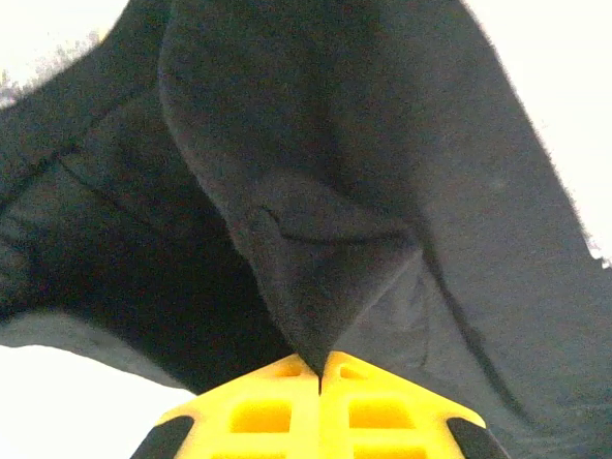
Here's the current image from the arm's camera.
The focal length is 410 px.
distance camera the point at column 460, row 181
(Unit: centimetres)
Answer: 18.6 centimeters
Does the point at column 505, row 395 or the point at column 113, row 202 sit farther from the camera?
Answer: the point at column 505, row 395
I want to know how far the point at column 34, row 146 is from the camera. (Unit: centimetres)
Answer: 15.4 centimeters
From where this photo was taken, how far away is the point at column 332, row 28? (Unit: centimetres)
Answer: 15.0 centimeters
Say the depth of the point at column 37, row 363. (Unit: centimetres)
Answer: 21.8 centimeters
